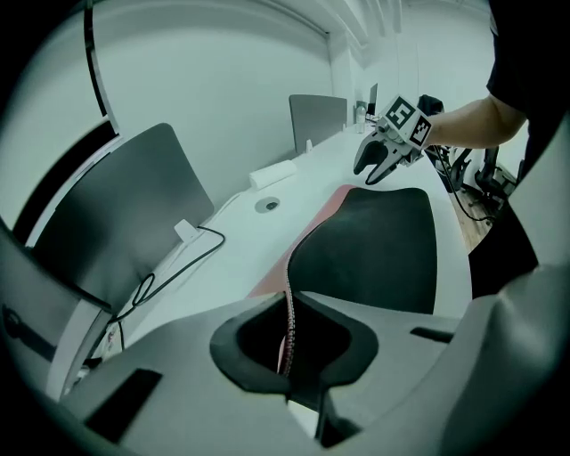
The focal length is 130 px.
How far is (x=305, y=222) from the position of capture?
0.283m

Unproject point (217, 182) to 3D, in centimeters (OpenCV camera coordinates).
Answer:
(-25.3, -16.7, 45.4)

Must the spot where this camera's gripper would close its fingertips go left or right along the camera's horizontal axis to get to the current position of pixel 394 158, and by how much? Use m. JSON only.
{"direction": "right", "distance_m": 0.218}

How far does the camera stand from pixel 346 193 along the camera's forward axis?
0.321m

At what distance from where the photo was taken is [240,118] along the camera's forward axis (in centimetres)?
40.6

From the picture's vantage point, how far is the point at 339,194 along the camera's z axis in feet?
1.062

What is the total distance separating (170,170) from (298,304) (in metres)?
0.316

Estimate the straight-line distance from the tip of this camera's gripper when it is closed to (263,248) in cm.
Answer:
15.3

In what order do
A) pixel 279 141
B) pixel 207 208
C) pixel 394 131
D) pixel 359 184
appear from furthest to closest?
pixel 279 141 > pixel 359 184 > pixel 207 208 > pixel 394 131

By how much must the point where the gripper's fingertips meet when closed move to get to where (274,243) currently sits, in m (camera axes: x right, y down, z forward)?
(-0.030, -0.022, 0.147)

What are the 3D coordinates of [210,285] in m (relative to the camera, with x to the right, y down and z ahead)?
(-0.135, 0.105, 0.212)

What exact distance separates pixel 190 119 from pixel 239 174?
26.3 centimetres

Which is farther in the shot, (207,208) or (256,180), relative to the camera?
(256,180)

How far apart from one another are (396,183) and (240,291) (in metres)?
0.494

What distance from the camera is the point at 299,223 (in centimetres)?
28.4

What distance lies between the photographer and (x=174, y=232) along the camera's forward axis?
0.253 meters

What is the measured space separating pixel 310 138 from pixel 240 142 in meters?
0.324

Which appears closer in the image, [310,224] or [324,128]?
[310,224]

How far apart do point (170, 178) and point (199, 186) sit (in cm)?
6.9

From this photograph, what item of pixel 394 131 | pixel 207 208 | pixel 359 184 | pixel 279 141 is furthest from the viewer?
pixel 279 141

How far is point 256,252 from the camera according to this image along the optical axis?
0.248 meters

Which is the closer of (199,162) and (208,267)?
(208,267)

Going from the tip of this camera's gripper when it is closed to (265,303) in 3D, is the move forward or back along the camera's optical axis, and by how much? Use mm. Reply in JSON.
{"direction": "back", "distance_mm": 27}

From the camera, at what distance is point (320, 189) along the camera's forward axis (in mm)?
358

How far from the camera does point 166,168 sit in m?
0.199

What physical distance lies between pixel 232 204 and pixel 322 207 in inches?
9.88

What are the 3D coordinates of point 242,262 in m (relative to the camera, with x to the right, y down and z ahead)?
(-0.080, 0.065, 0.238)
